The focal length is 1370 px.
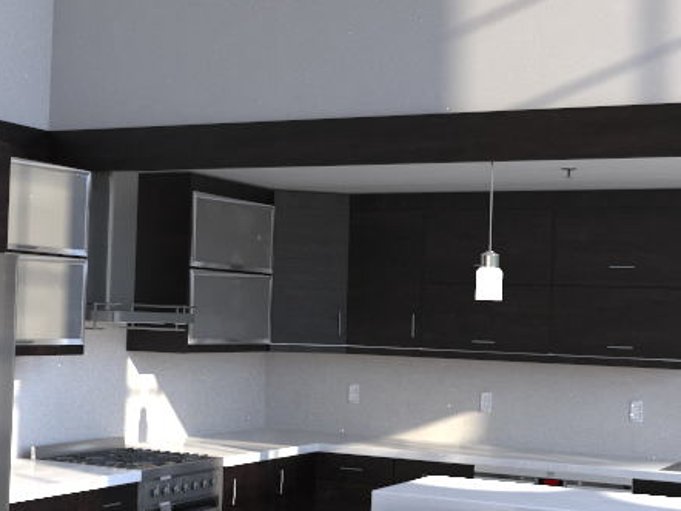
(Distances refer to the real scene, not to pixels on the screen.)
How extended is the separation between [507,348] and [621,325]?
0.61m

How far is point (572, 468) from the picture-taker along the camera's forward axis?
6.88 metres

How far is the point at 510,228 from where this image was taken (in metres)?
7.42

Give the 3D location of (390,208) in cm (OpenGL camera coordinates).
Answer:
(28, 26, -771)

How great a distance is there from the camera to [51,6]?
629 cm

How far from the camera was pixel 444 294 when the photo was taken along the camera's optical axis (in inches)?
297

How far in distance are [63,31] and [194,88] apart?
0.78 metres

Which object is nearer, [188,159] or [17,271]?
[17,271]

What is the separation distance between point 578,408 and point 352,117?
270 centimetres

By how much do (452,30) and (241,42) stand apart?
3.12ft

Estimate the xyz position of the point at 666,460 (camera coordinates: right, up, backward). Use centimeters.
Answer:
(168, -107, -726)

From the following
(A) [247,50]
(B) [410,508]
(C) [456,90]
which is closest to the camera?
(B) [410,508]

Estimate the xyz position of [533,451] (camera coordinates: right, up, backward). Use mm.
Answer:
(1033, -1058, -7472)

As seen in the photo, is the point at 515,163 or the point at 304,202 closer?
the point at 515,163

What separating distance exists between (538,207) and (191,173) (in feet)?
6.16

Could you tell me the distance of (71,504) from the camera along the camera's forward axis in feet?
17.6

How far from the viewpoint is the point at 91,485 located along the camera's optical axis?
5.47 m

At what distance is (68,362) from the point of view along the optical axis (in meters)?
6.46

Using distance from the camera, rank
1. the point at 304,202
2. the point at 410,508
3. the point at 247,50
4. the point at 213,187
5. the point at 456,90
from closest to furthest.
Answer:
the point at 410,508
the point at 456,90
the point at 247,50
the point at 213,187
the point at 304,202

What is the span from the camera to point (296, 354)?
8.27m

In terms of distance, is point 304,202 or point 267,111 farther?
point 304,202

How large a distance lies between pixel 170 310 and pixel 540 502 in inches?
103

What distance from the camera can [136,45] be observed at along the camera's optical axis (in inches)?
240
